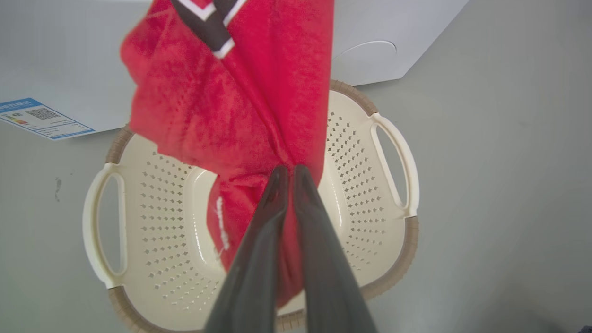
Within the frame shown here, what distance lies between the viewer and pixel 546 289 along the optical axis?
0.371 m

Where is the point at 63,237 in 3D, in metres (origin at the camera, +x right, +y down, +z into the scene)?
(-0.358, 0.111, 0.347)

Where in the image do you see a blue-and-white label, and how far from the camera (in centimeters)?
(37, 118), 29.1 centimeters

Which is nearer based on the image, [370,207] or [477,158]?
[370,207]

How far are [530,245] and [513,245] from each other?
0.115ft

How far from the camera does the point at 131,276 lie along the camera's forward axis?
0.222 meters

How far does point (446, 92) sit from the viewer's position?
45.9cm

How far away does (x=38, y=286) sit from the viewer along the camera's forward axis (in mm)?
328

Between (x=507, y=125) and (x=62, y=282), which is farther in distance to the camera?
(x=507, y=125)

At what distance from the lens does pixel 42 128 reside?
12.38 inches

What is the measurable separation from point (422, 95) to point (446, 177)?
16.6cm

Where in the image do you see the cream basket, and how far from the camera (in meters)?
(363, 183), 0.317 meters

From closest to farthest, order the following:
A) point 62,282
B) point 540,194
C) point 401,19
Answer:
1. point 401,19
2. point 62,282
3. point 540,194

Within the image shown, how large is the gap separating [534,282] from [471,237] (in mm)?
129

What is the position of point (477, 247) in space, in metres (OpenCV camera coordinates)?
(0.303, 0.136, 0.385)

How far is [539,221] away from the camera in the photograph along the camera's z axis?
39.9cm

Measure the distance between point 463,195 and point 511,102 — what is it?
0.803ft

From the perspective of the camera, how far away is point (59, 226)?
13.80 inches

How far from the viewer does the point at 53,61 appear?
0.216 metres
